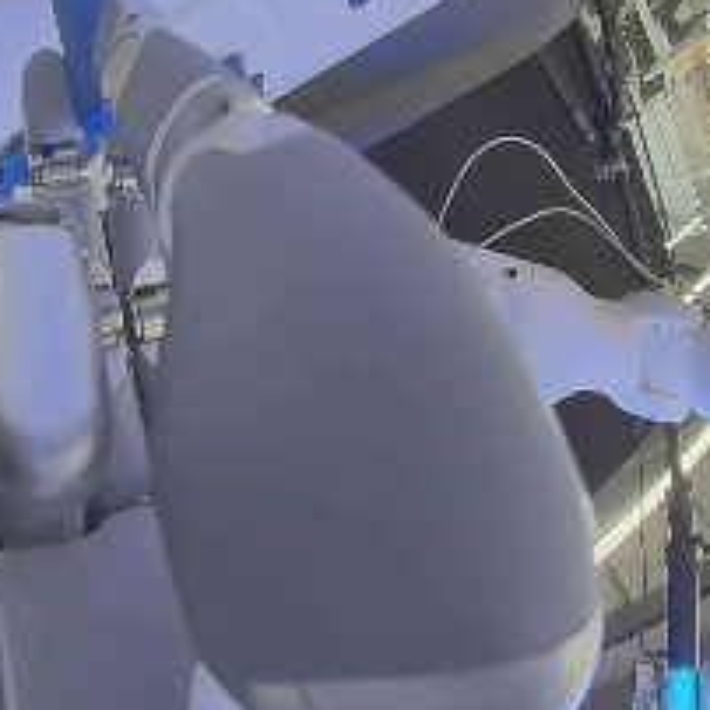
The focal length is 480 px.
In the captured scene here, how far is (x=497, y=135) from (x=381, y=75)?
0.39 m

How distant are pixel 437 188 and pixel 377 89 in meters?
0.32

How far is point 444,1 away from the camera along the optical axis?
12.63 inches

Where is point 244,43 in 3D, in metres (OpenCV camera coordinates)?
(-0.057, -0.135, 0.229)

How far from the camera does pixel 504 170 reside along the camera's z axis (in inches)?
29.69

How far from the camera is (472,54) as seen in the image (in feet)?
1.67

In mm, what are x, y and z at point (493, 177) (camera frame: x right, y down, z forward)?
(234, -221, 756)

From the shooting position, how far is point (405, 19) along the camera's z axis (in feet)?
1.01

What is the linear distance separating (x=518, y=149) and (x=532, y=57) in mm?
125

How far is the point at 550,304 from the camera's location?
0.43 metres

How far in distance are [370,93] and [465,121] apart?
0.33 meters

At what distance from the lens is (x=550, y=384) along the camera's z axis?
437 millimetres

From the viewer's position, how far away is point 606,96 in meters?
0.69

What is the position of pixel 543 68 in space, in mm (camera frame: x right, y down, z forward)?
(328, -355, 709)

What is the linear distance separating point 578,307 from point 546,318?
4.8 cm

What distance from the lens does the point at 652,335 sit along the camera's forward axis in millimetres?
476

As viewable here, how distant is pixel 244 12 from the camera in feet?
0.66
